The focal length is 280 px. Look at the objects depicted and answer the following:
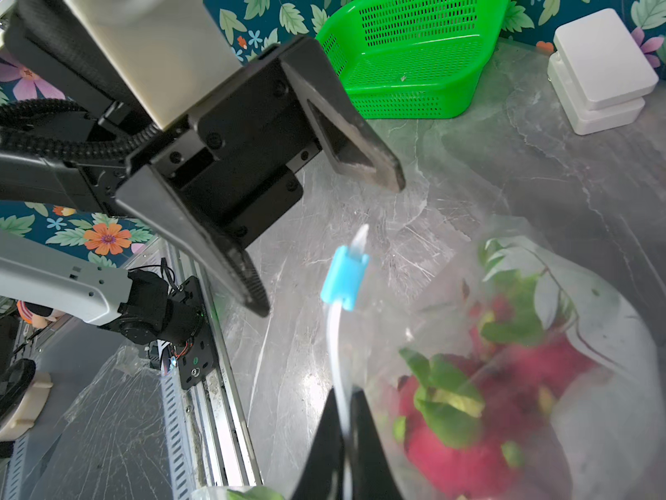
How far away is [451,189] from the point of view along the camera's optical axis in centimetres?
42.5

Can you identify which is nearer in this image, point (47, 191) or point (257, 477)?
point (47, 191)

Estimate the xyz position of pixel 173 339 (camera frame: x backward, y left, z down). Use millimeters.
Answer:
(-489, 273, 143)

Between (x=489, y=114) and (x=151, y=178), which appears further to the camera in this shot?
(x=489, y=114)

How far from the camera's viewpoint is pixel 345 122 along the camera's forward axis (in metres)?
0.13

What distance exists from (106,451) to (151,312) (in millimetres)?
266

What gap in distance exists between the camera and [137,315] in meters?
0.42

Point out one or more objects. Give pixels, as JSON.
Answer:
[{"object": "blue slider", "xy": [346, 278]}]

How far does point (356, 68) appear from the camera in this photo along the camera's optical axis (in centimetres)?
66.3

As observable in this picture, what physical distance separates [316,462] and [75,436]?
2.406ft

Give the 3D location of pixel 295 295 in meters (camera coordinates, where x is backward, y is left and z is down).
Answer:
(-0.468, 0.060, 0.070)

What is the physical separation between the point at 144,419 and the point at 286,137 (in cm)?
55.4

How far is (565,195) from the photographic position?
351mm

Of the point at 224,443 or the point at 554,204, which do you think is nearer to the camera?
the point at 554,204

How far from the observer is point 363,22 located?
2.031 ft

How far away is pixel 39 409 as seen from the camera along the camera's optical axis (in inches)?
24.34

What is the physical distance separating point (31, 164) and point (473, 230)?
1.438 ft

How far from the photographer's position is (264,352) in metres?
0.45
